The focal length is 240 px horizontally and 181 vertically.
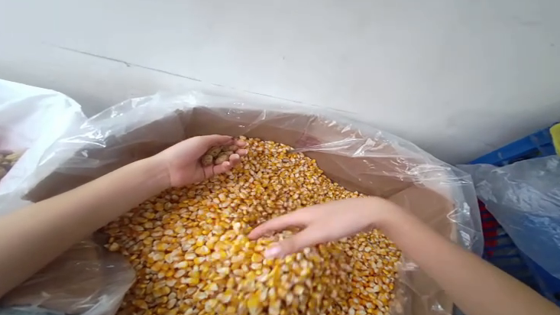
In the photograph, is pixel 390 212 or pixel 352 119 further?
pixel 352 119

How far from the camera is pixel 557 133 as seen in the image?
11.95 inches

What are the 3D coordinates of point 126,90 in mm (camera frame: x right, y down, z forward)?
(-238, -139, 395)

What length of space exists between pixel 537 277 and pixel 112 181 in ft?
1.876

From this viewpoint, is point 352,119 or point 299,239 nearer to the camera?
point 299,239

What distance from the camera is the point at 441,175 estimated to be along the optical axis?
1.129 feet

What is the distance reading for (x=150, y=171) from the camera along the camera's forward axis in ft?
0.808

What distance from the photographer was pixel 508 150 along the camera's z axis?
16.15 inches

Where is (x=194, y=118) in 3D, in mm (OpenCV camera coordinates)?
(-111, -67, 322)

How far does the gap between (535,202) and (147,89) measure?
0.615 meters

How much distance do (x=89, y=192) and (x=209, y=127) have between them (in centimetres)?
17.8

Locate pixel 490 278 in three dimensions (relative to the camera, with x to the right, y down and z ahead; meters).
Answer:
(0.159, 0.121, 0.171)

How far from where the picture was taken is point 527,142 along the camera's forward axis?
0.383 metres

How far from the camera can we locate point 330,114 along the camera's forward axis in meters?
0.383

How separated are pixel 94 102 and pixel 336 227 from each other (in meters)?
0.451

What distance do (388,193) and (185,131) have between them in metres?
0.381

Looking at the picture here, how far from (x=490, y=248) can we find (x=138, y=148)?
584 millimetres

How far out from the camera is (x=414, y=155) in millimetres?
368

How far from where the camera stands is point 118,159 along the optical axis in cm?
26.2

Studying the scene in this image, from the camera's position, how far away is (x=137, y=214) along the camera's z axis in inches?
11.55
